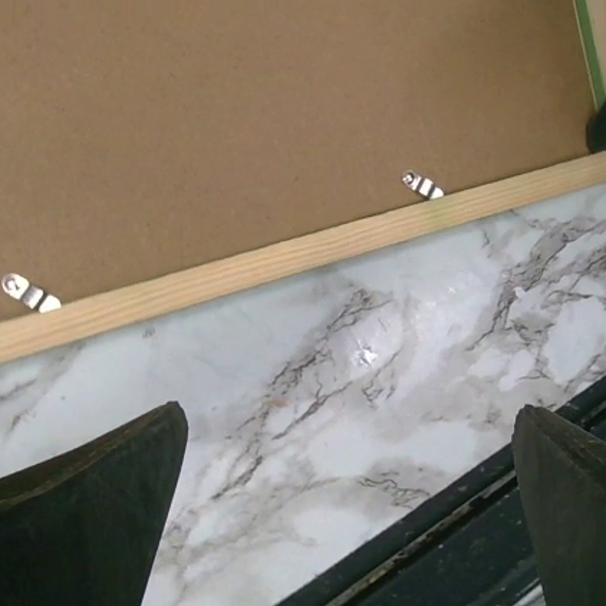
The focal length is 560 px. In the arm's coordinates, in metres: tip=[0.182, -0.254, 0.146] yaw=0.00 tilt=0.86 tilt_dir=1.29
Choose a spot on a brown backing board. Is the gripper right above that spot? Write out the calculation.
Brown backing board: at (111, 147)
Going straight down, the gripper lands at: (279, 374)
Error right in the picture ≈ -0.071 m
Error up in the picture ≈ 0.099 m
Picture right, in the arm's axes = (cos(yaw), sin(yaw)) = (cos(0.00), sin(0.00)) = (1.000, 0.000)
Picture up, in the arm's axes = (-sin(yaw), cos(yaw)) = (0.000, 1.000)
Move = error right × picture right + error up × picture up = -0.071 × (1.000, 0.000) + 0.099 × (0.000, 1.000) = (-0.071, 0.099) m
Goal = tip + move = (0.182, -0.254) + (-0.071, 0.099) = (0.111, -0.155) m
Distance to move = √((-0.071)² + 0.099²) = 0.122 m
Lined up (within 0.02 m)? 0.122 ≥ 0.02, so no
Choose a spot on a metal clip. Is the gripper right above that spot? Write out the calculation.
Metal clip: at (16, 286)
Going straight down, the gripper lands at: (279, 374)
Error right in the picture ≈ -0.108 m
Error up in the picture ≈ 0.040 m
Picture right, in the arm's axes = (cos(yaw), sin(yaw)) = (cos(0.00), sin(0.00)) = (1.000, 0.000)
Picture up, in the arm's axes = (-sin(yaw), cos(yaw)) = (0.000, 1.000)
Move = error right × picture right + error up × picture up = -0.108 × (1.000, 0.000) + 0.040 × (0.000, 1.000) = (-0.108, 0.040) m
Goal = tip + move = (0.182, -0.254) + (-0.108, 0.040) = (0.074, -0.214) m
Distance to move = √((-0.108)² + 0.040²) = 0.115 m
Lined up (within 0.02 m)? 0.115 ≥ 0.02, so no
